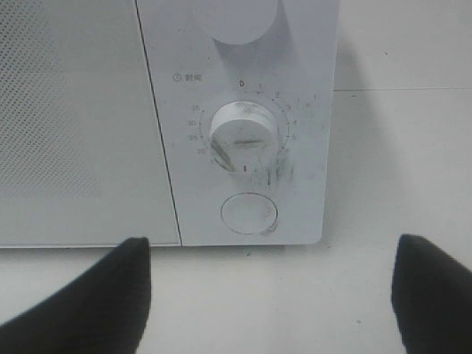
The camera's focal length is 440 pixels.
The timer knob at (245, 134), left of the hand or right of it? left
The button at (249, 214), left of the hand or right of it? left
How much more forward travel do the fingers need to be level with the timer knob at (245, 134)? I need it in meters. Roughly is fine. 0.11 meters
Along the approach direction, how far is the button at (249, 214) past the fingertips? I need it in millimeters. 146 millimeters
